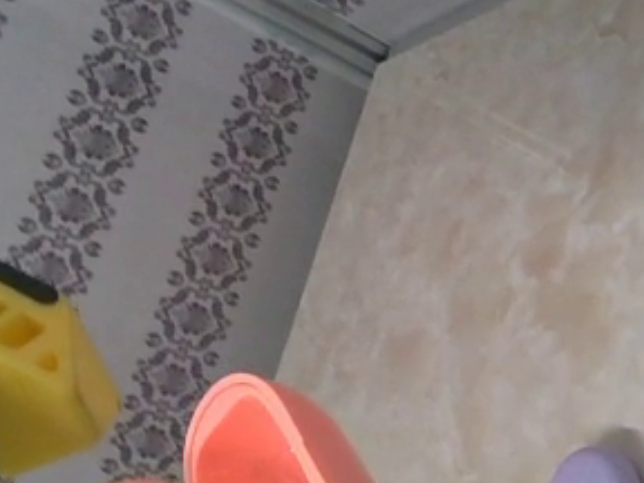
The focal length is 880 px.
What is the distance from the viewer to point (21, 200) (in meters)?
0.798

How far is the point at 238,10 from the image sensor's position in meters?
0.872

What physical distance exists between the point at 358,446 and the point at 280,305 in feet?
0.956

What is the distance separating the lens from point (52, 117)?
0.810 meters

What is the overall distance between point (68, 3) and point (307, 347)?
0.365 metres

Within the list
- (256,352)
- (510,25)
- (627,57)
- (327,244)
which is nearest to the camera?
(627,57)

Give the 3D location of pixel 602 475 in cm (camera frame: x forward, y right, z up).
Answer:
(35.8, 12.0, -10.0)

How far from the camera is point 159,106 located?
84.7 cm

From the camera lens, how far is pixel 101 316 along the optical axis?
818 millimetres

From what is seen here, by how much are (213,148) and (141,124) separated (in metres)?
0.068

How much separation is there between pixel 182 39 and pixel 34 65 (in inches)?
5.19

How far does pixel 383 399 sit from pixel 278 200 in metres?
0.333

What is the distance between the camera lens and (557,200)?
49.9cm

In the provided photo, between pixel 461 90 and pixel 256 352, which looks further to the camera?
pixel 256 352

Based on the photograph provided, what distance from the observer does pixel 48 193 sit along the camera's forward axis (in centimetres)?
80.7

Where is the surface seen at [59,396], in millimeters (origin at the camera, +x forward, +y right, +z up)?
(210, -60, -36)

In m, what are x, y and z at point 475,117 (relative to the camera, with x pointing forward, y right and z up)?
(0.632, 0.111, 0.088)

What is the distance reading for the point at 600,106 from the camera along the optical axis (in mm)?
496

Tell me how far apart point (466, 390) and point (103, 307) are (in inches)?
16.31

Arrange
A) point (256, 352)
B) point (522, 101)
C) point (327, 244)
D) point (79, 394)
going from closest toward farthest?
point (79, 394)
point (522, 101)
point (327, 244)
point (256, 352)

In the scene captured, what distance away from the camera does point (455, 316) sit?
556 millimetres

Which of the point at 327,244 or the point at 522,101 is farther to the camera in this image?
the point at 327,244

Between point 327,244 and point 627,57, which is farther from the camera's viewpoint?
point 327,244
